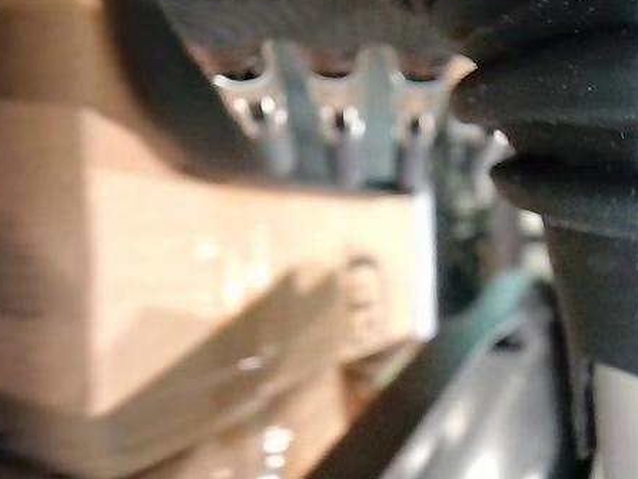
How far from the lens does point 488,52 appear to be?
0.067 meters

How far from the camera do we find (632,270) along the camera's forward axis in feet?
0.188

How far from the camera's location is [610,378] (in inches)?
2.73

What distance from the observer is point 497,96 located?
0.062 metres

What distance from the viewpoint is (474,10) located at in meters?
0.064

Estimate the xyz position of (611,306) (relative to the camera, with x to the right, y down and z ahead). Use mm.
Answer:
(44, 10, 62)

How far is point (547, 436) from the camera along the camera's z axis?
0.169 m

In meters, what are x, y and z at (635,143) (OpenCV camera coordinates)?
(0.039, -0.012, 0.051)

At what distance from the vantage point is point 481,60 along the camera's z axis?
69mm

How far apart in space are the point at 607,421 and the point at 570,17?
66 millimetres

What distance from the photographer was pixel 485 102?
65 millimetres

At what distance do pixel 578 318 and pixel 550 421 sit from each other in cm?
13.2

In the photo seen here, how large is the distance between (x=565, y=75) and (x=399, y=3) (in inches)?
1.42

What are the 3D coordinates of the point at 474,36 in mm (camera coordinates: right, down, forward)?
(24, -32, 68)

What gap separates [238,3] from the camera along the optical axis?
0.275 ft
